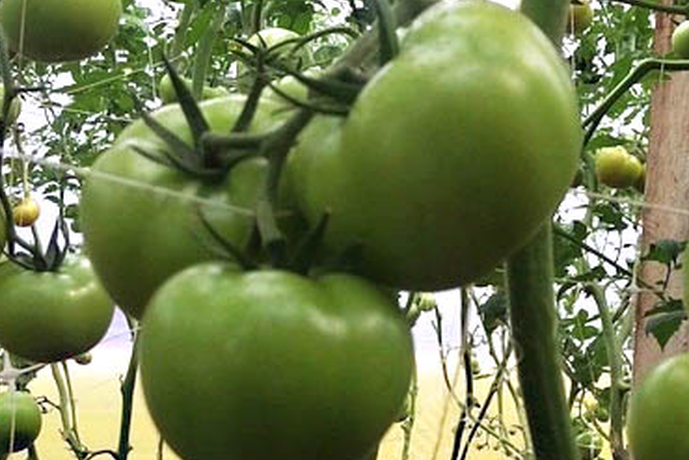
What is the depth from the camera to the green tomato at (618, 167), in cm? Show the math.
Edges: (593, 167), (644, 167)
Real span parallel to the image plane ≈ 7.0 cm
Apparent span = 644 - 593 = 51 px
Focal length ≈ 1230 px
Depth = focal length * real span / apparent span = 1230 * 7.0 / 51 = 168.8 cm
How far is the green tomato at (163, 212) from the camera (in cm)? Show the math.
Edges: (78, 219), (245, 98)
Real span parallel to the image plane ≈ 6.2 cm
Apparent span = sqrt((245 - 78)^2 + (219 - 98)^2) = 206 px
Depth = focal length * real span / apparent span = 1230 * 6.2 / 206 = 37.0 cm
